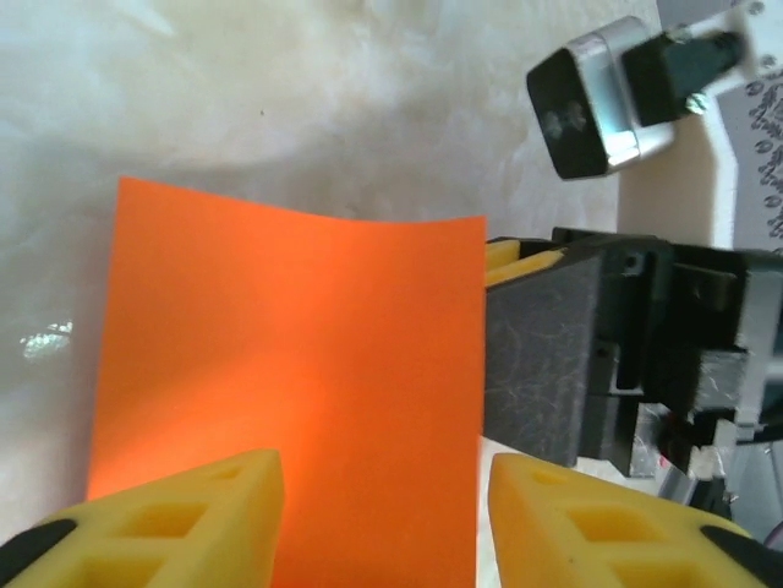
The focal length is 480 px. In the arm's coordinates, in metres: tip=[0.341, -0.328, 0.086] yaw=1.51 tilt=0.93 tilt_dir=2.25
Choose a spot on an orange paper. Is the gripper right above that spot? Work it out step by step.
Orange paper: at (313, 337)
Spot straight below the gripper: (224, 431)
Error right in the image ≈ 0.008 m
Error up in the image ≈ 0.028 m
Image right, in the arm's axes = (cos(yaw), sin(yaw)) = (cos(1.51), sin(1.51)) = (0.061, 0.998)
Image up, in the arm's axes = (-sin(yaw), cos(yaw)) = (-0.998, 0.061)
Move = error right * image right + error up * image up = 0.008 * (0.061, 0.998) + 0.028 * (-0.998, 0.061) = (-0.027, 0.010) m
Target = tip + move = (0.341, -0.328) + (-0.027, 0.010) = (0.314, -0.318) m
Length of the move = sqrt((-0.027)^2 + 0.010^2) = 0.029 m
Lined up (within 0.02 m)? 0.029 >= 0.02, so no
